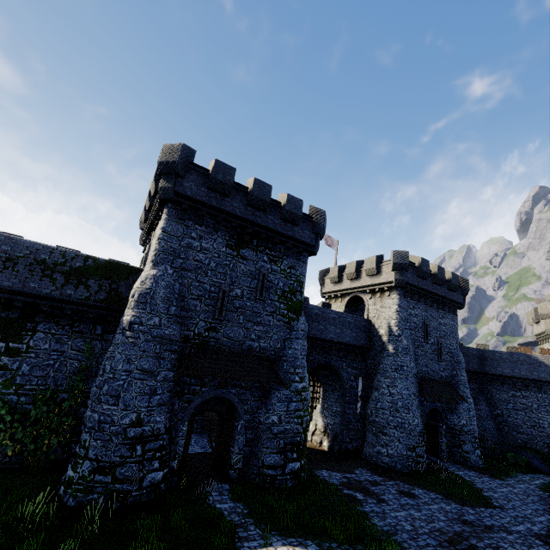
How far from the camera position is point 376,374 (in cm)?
2386

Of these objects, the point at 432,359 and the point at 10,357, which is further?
the point at 432,359

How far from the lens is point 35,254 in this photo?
45.4ft

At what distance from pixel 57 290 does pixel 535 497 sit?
105 feet

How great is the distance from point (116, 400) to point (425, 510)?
16.4 m

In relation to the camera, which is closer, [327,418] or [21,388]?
[21,388]

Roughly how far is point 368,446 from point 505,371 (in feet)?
63.6

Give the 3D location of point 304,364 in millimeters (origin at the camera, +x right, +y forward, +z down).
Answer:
(1907, 17688, 5776)

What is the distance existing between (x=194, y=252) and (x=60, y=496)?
11.7 meters

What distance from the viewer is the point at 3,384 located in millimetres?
12820

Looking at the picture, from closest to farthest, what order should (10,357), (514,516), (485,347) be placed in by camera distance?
(10,357) → (514,516) → (485,347)

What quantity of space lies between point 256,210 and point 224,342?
8.24 m

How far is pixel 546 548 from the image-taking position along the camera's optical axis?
1214 cm

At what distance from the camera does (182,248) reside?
15062mm

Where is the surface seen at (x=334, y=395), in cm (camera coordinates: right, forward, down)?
(524, 2414, 1060)

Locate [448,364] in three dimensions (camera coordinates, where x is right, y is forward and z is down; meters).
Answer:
(16.55, 26.28, 8.58)

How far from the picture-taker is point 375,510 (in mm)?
13578

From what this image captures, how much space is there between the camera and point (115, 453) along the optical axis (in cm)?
1119

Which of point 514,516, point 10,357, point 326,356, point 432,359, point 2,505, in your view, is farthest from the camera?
point 432,359

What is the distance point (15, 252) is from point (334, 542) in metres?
18.9

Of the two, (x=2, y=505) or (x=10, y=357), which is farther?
(x=10, y=357)

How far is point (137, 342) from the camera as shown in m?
12.6

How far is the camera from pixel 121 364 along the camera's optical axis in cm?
1215
